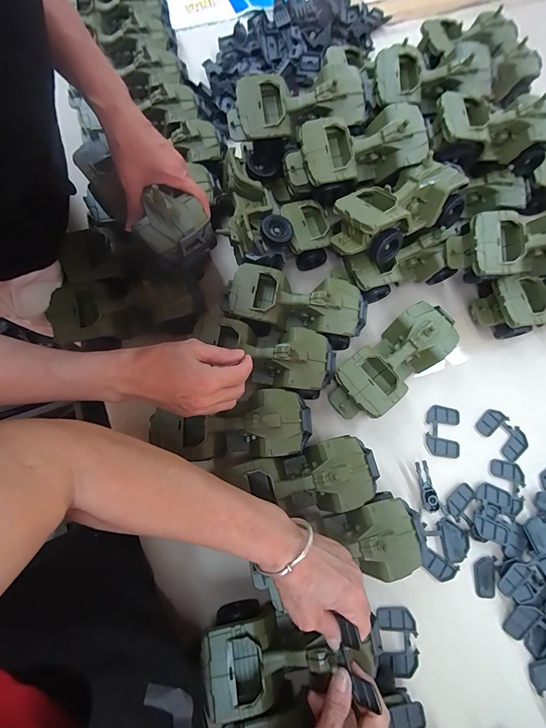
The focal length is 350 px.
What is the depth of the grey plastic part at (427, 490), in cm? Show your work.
Edge pixels: (422, 461), (432, 513)
Physical span ~ 7.0 cm
Span in the image = sqrt((432 - 422)**2 + (513 - 461)**2) = 53 px
Depth = focal length * physical span / span in the image = 350 * 7.0 / 53 = 46.2 cm
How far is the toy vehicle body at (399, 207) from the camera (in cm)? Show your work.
Edge pixels: (333, 248), (469, 180)
Physical span ~ 20.2 cm
Span in the image = sqrt((469 - 333)**2 + (248 - 180)**2) = 152 px
Depth = focal length * physical span / span in the image = 350 * 20.2 / 152 = 46.5 cm
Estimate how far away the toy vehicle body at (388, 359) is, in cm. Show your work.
Edge pixels: (336, 410), (450, 318)
Physical span ~ 20.0 cm
Span in the image = sqrt((450 - 336)**2 + (410 - 318)**2) = 146 px
Depth = focal length * physical span / span in the image = 350 * 20.0 / 146 = 47.9 cm
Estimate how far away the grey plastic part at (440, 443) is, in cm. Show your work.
Edge pixels: (442, 406), (442, 457)
Physical span ~ 7.2 cm
Span in the image = 457 - 406 = 51 px
Depth = focal length * physical span / span in the image = 350 * 7.2 / 51 = 49.4 cm
